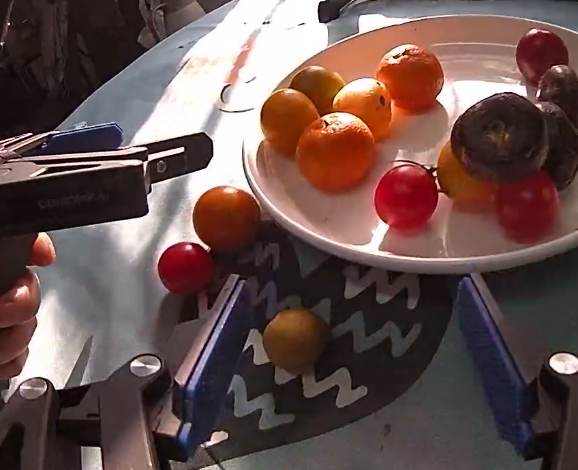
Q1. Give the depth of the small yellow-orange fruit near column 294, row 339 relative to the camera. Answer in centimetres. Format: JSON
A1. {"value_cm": 17.0}

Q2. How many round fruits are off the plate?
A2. Three

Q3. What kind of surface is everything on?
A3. Everything is on a pale blue-grey tabletop in bright sunlight.

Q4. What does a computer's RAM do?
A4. It temporarily holds the data and programs that the computer is using.

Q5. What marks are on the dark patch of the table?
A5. Light zigzag squiggles

